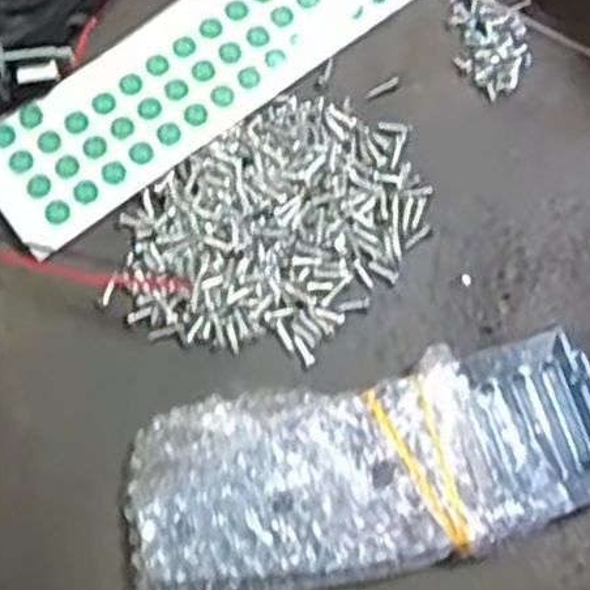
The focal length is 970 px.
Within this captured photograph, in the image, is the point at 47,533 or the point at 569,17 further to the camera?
the point at 569,17

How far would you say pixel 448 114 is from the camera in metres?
0.382

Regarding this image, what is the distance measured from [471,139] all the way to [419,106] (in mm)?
24

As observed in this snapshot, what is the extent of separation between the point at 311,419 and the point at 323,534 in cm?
3.8

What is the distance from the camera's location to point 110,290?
0.364 meters

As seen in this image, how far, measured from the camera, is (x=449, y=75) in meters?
0.386

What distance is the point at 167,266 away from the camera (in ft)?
1.185

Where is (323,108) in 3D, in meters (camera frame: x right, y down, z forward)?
(0.011, -0.073, 0.378)

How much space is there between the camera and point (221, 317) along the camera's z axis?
36.0cm

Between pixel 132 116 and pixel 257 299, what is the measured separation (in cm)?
8.6

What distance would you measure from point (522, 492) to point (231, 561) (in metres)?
0.099

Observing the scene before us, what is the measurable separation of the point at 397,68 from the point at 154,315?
138 millimetres

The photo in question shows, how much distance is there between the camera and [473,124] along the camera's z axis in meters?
0.381

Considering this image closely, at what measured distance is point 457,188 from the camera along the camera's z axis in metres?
0.375

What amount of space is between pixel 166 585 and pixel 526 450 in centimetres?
12.8

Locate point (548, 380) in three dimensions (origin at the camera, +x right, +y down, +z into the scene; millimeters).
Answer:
(86, 29, 331)

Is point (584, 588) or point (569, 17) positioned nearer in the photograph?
point (584, 588)

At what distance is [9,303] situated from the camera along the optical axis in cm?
36.5

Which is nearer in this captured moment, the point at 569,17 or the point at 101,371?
the point at 101,371

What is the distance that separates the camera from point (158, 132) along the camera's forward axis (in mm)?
369

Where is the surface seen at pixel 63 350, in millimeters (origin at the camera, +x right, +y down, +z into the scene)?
(-86, 20, 362)
